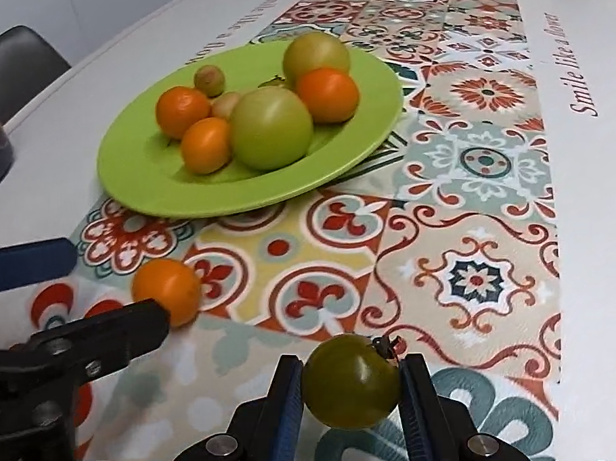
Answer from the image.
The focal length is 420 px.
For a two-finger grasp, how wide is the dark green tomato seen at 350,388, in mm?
26 millimeters

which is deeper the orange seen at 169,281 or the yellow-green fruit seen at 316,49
The yellow-green fruit

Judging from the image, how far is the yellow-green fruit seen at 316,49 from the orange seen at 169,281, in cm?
18.3 centimeters

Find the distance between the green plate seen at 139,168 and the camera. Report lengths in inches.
9.7 inches

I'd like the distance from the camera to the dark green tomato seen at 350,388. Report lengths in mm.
102 millimeters

